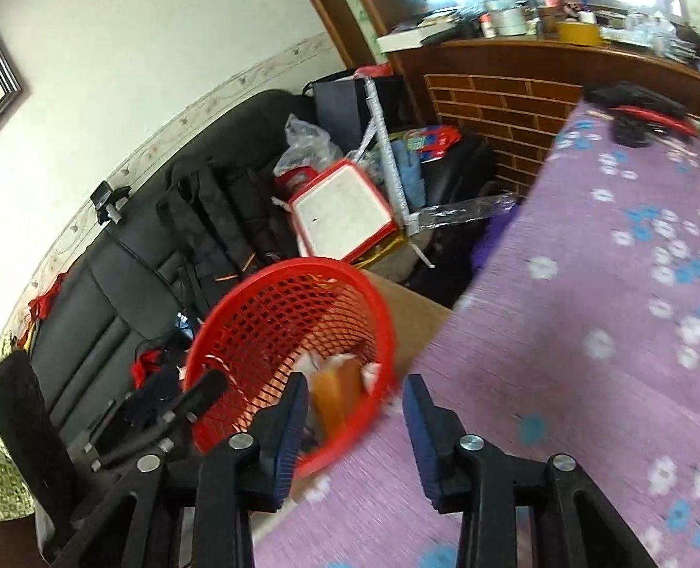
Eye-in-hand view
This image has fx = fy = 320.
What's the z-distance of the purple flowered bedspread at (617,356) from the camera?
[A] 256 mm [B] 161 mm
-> [B]
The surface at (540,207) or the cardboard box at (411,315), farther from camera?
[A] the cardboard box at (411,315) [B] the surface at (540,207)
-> [A]
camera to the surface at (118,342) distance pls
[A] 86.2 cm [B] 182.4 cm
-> [A]
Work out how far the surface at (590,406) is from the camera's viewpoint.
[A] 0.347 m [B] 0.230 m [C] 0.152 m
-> [C]
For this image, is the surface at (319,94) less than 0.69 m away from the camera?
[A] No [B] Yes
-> [A]
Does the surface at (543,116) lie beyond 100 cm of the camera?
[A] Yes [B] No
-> [B]
